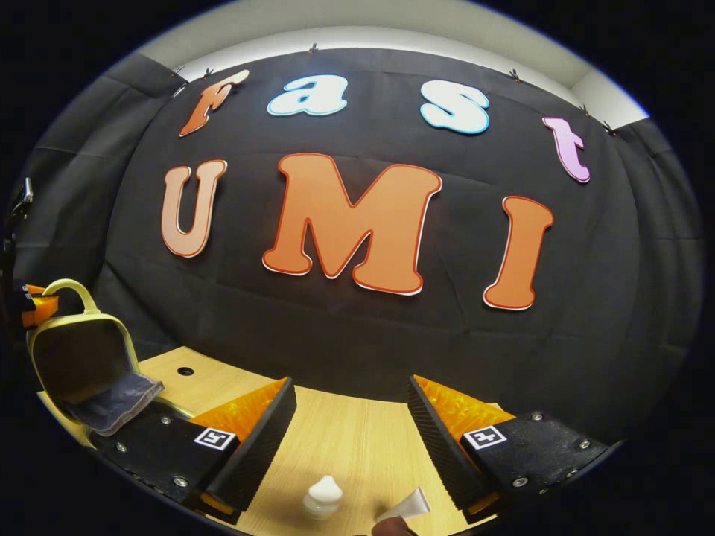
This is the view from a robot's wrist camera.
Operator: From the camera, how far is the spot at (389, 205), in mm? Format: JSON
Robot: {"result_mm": 477}
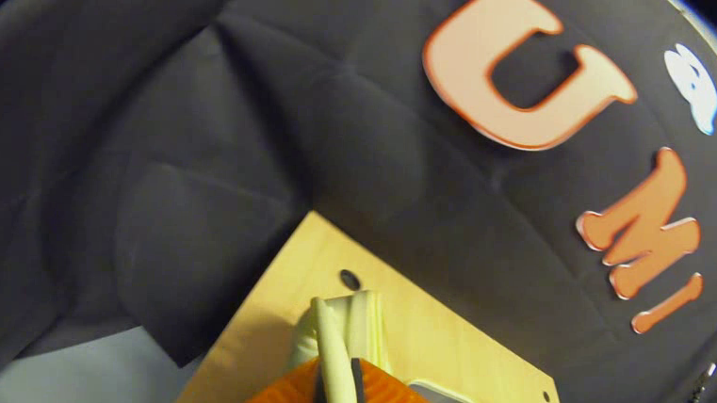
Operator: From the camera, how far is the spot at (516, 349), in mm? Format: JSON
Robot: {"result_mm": 741}
